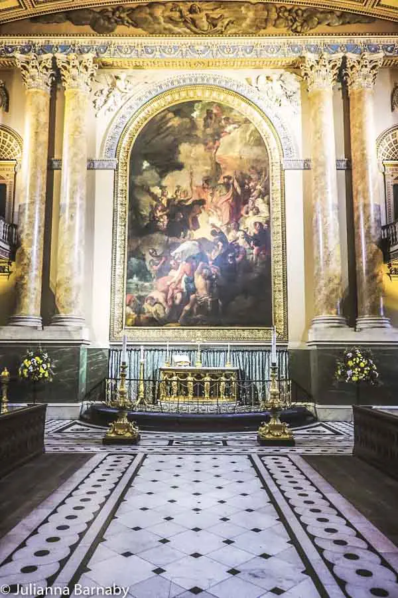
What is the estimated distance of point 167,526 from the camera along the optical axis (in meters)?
3.98

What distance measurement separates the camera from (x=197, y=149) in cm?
1302

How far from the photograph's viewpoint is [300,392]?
1181 centimetres

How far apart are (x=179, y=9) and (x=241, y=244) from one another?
6.85m

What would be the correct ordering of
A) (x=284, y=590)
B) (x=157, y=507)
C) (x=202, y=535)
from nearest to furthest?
(x=284, y=590) → (x=202, y=535) → (x=157, y=507)

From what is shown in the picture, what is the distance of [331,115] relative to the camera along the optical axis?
489 inches

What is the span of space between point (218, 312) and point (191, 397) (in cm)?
277

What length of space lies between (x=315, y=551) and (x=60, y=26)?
46.2 feet

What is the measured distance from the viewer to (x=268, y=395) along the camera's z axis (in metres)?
11.6

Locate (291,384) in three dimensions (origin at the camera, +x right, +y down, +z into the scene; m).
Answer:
(2.40, 2.22, 11.87)

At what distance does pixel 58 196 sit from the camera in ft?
40.8

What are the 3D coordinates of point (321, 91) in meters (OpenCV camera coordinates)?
(3.32, -5.62, 12.39)

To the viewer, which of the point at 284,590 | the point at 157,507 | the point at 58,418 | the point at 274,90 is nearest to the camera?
the point at 284,590

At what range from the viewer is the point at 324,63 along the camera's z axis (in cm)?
1242

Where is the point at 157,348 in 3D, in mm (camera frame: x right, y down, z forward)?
(-1097, 1308, 12086)

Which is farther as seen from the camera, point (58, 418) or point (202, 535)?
point (58, 418)

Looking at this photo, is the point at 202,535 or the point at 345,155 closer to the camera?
the point at 202,535

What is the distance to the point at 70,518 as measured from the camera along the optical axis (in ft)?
13.6

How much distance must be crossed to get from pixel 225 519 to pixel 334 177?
1004 centimetres

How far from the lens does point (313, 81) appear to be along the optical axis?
1248 cm

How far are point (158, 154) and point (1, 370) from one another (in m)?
7.14

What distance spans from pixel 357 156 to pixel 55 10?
362 inches

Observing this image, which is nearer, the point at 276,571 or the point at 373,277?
the point at 276,571
